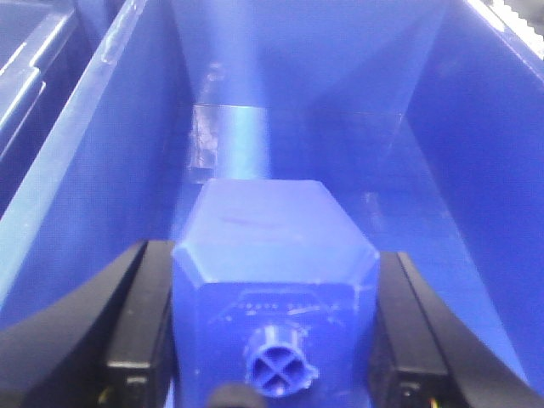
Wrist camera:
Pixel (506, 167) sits 0.35 m from the camera.
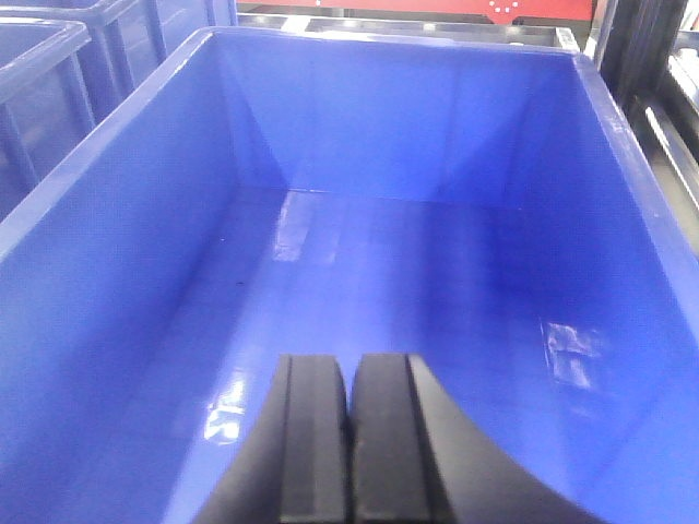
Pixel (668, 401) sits 0.26 m from the camera.
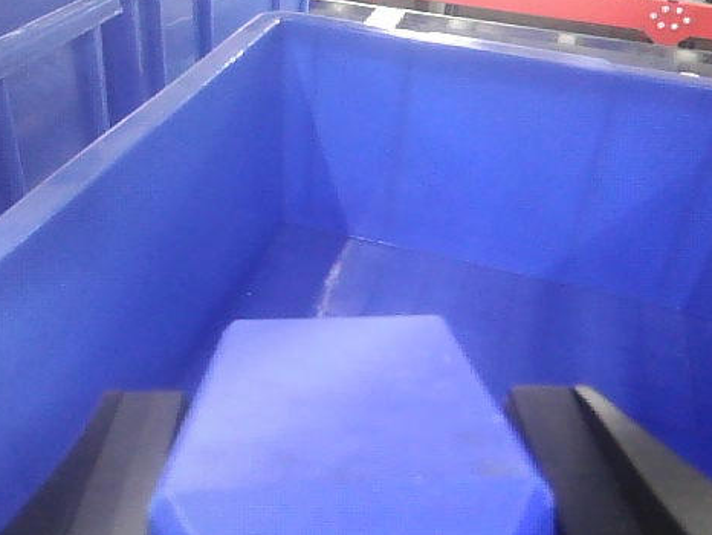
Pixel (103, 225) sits 0.35 m from the camera.
